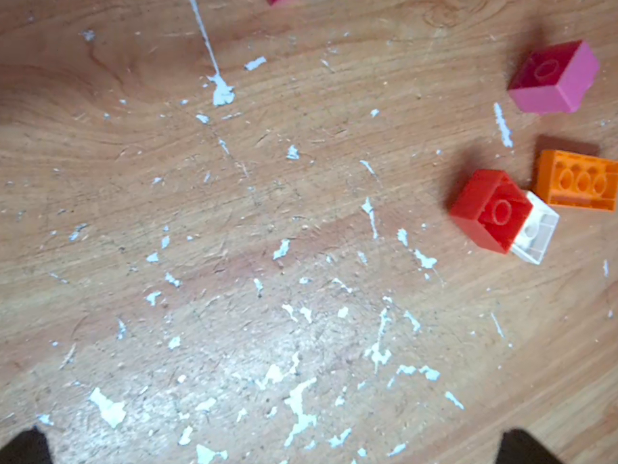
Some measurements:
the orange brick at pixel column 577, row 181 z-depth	28.3 cm
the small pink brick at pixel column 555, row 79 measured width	3.7 cm
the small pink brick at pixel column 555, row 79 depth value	24.5 cm
